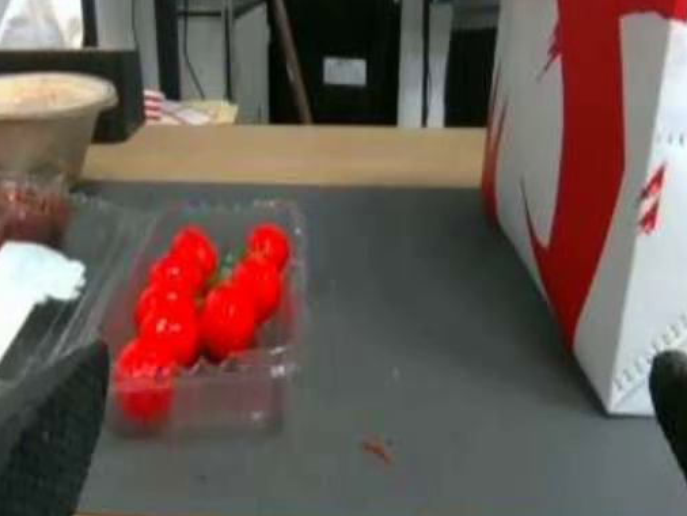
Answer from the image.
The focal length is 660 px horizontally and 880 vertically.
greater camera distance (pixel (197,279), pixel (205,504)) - Pixel (197,279).
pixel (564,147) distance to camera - 34.9 cm.
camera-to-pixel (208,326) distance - 32.3 cm.
